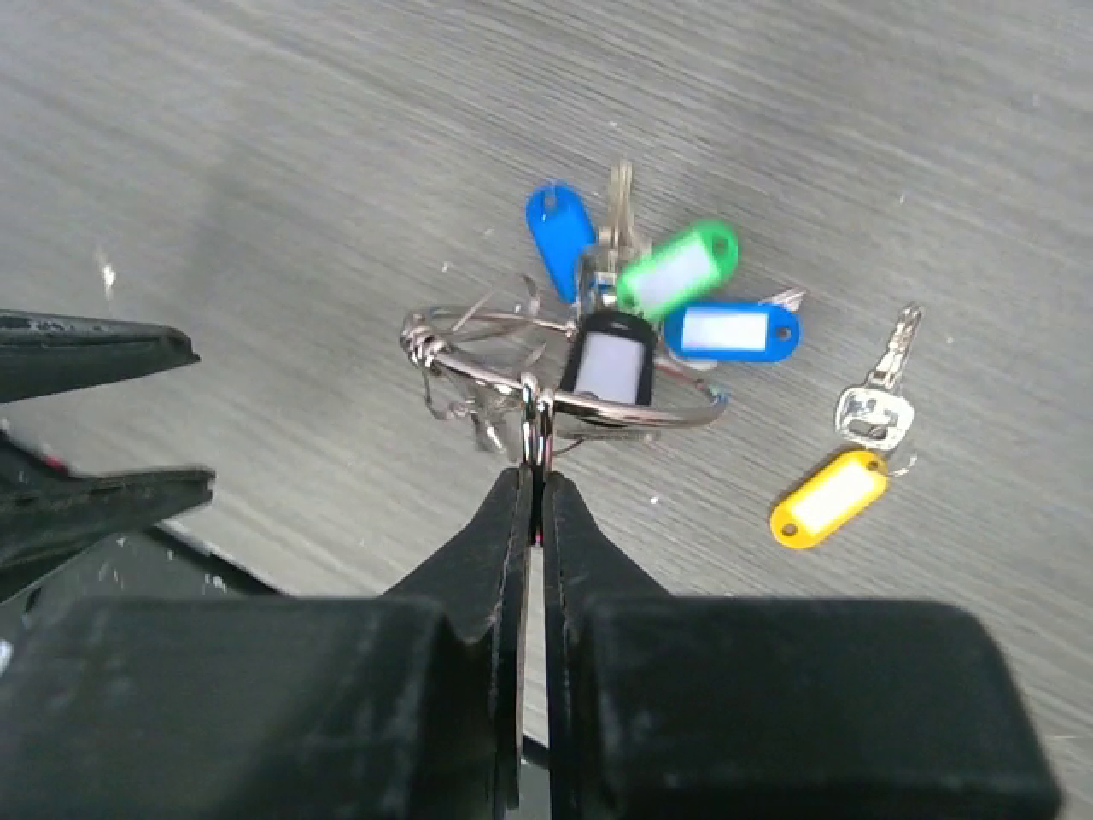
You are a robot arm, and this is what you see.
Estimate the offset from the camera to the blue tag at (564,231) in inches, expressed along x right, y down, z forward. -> (0.2, -2.6, 9.9)
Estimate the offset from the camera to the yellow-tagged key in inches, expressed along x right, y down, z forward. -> (4.4, 1.1, 9.7)
